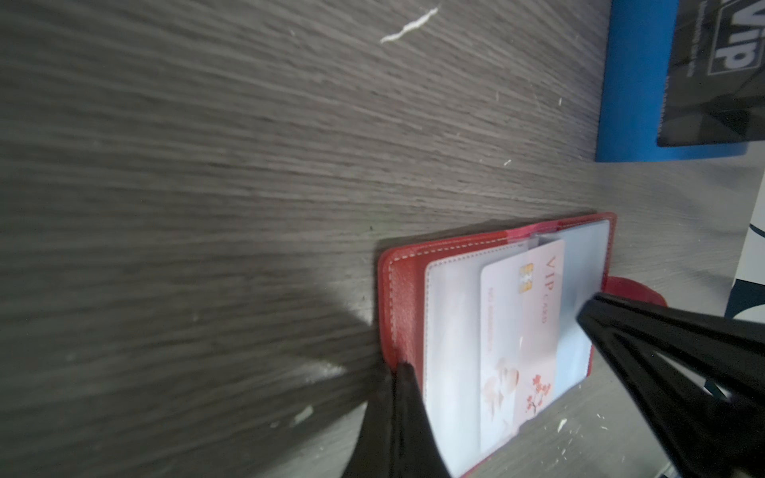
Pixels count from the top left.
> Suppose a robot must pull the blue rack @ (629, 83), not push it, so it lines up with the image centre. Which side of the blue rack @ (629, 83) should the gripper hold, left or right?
Left.
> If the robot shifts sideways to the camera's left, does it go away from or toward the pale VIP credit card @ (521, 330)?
Away from.
